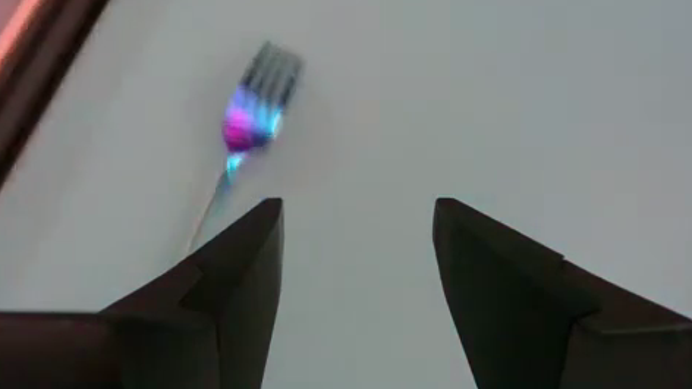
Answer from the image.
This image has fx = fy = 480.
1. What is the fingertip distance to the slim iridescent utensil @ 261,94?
0.137 metres
